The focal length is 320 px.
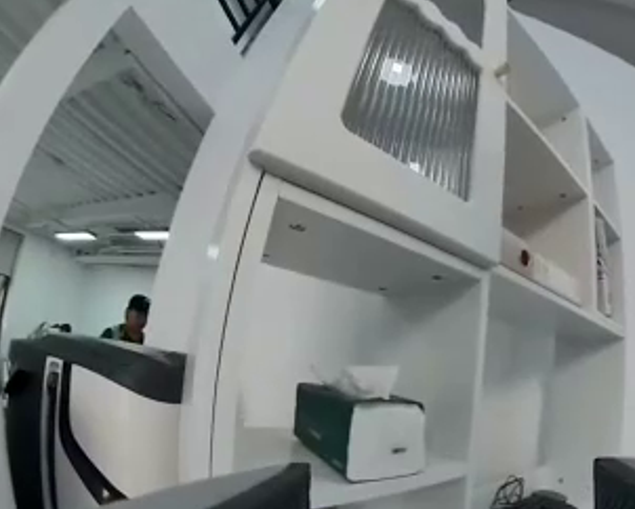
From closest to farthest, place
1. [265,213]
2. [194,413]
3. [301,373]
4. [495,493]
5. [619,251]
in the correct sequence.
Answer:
[194,413], [265,213], [495,493], [619,251], [301,373]

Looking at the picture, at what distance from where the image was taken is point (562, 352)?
752 mm

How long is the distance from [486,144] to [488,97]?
91mm

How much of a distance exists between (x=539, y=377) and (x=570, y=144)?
2.457ft

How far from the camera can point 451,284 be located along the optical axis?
1.292ft

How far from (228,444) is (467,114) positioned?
1.476 feet

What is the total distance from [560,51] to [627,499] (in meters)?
2.074

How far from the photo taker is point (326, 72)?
0.961ft

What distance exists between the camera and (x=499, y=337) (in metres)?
0.886

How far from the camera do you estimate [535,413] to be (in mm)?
764

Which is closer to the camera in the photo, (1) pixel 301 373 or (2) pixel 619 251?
(2) pixel 619 251

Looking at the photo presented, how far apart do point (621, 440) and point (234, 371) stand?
979 mm

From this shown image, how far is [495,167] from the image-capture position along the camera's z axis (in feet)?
1.249

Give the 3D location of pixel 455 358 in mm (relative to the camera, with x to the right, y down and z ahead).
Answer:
(165, 129, 353)

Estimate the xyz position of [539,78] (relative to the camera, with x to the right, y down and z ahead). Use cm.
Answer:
(52.4, -49.7, 66.2)

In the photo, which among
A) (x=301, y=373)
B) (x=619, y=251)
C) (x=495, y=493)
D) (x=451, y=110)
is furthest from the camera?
(x=301, y=373)

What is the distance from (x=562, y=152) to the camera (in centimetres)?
68.7

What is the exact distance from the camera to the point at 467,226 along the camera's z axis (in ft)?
1.101

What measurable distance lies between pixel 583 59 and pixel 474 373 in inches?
75.69

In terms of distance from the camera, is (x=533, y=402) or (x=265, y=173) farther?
(x=533, y=402)

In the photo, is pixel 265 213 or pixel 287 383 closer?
pixel 265 213

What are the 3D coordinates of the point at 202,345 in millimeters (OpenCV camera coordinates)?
(-81, 60, 225)

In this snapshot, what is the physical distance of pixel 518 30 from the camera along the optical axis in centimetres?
58.4
